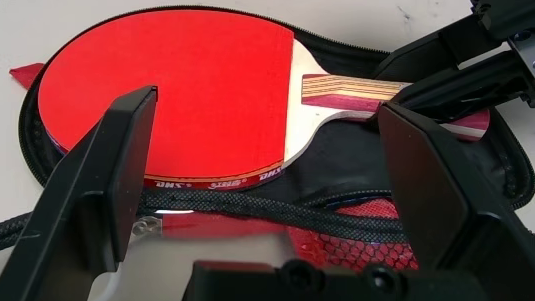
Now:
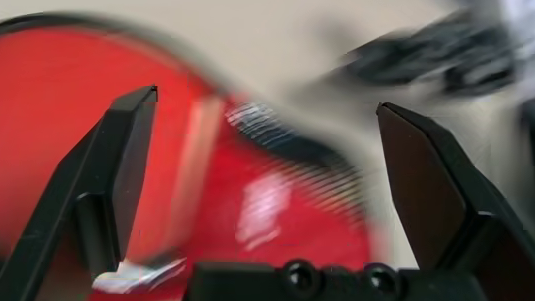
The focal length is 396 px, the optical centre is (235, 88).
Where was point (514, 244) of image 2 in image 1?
on the gripper
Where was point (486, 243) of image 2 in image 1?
on the gripper
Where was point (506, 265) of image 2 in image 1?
on the gripper
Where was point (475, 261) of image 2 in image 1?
on the gripper
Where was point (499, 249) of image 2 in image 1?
on the gripper
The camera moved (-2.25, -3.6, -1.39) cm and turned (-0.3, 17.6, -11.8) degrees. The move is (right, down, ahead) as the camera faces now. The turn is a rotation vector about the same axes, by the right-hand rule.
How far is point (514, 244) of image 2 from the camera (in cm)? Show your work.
Match in image 1: it moves with the camera, so can't triangulate
Estimated depth: about 7.3 cm
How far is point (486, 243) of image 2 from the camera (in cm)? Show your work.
Match in image 1: it moves with the camera, so can't triangulate
Estimated depth: about 7.8 cm
